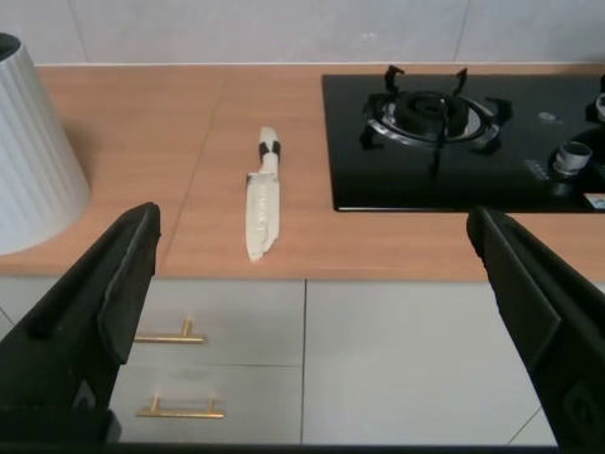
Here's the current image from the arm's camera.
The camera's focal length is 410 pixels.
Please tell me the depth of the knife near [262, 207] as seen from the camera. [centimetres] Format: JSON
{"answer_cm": 50.0}

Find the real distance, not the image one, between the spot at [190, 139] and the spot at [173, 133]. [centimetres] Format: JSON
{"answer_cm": 3.9}

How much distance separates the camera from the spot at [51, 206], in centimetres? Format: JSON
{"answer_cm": 45.8}

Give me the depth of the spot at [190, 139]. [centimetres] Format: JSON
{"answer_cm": 63.5}

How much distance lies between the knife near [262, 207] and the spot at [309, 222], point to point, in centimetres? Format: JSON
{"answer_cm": 6.0}

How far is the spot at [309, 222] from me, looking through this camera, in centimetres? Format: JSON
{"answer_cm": 50.2}

